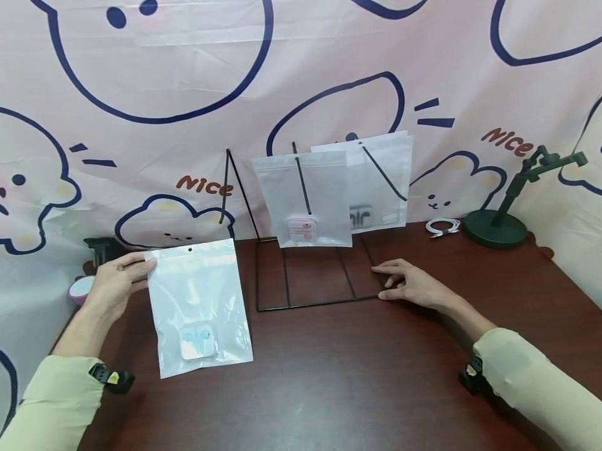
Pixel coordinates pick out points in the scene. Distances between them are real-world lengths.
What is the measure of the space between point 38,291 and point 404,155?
69.8cm

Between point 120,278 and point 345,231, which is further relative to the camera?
point 345,231

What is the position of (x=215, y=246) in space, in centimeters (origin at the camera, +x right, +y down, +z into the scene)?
(-15.5, 4.2, 53.7)

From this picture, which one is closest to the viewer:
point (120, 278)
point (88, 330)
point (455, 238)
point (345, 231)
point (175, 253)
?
point (88, 330)

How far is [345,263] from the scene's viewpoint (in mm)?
662

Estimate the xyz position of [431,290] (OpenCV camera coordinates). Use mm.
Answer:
(219, 123, 511)

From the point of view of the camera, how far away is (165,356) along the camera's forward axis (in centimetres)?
49.7

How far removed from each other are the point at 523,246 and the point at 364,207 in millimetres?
372

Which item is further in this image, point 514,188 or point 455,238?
point 455,238

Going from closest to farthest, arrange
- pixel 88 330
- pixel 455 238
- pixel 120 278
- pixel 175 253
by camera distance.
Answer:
pixel 88 330
pixel 120 278
pixel 175 253
pixel 455 238

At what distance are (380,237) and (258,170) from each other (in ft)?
1.168

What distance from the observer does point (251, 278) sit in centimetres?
63.7

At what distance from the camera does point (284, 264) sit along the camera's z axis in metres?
0.669

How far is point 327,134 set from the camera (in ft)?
1.835

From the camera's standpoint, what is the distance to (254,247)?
0.710 meters

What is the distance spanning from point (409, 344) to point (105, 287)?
19.69 inches

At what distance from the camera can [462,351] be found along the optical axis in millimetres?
491

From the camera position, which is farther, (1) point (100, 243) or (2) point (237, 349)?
(1) point (100, 243)

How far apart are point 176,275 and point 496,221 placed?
69.1 cm

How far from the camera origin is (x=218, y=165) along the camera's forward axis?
0.543m

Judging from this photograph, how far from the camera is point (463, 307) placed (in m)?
0.473

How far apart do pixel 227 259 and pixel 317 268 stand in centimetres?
21.1

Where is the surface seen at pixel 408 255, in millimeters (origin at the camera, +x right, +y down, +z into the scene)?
(236, 72, 668)
